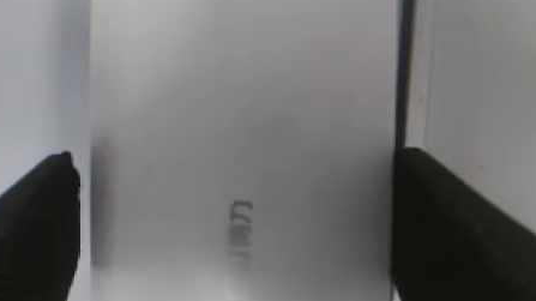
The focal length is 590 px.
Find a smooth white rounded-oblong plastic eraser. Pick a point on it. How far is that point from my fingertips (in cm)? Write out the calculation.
Where the fingertips would meet: at (230, 189), depth: about 12.1 cm
Smooth white rounded-oblong plastic eraser: at (245, 162), depth: about 11.5 cm
Ahead = object depth - fingertip depth = 11.5 - 12.1 = -0.6 cm
Right of the fingertips: about 0.3 cm
Down from the fingertips: about -0.7 cm
Straight-line distance = sqrt(ahead^2 + right^2 + down^2) = sqrt((-0.6)^2 + 0.3^2 + (-0.7)^2) = 1.0 cm
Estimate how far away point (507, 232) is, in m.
0.09
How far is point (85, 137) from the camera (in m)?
0.15
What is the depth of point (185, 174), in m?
0.12
